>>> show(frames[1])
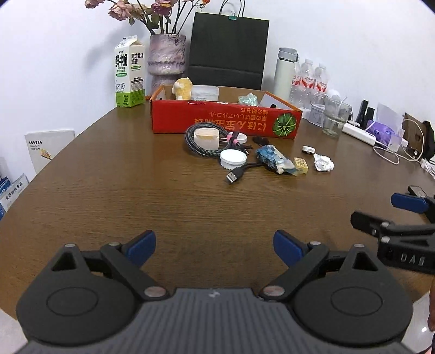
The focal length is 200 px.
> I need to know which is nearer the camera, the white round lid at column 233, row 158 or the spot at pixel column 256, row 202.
the spot at pixel column 256, row 202
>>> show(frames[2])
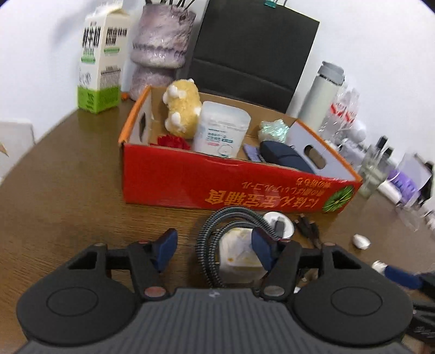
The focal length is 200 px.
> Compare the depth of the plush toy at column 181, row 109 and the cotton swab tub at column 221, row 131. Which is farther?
the plush toy
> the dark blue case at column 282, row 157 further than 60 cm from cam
no
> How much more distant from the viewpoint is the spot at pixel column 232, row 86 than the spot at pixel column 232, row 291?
roughly 36.3 cm
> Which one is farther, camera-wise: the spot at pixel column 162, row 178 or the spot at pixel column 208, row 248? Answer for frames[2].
the spot at pixel column 162, row 178
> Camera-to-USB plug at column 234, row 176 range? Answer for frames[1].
roughly 27.5 cm
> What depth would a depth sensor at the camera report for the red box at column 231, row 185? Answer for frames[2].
roughly 19.9 cm
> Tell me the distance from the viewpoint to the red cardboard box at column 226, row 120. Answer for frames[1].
roughly 39.7 cm
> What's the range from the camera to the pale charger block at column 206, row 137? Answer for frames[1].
roughly 32.5 cm
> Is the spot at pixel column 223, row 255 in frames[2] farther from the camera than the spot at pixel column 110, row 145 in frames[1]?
no
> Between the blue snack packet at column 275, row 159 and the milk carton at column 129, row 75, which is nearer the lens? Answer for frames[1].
the blue snack packet
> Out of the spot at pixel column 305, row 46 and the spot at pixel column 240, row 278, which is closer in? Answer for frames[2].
the spot at pixel column 240, row 278
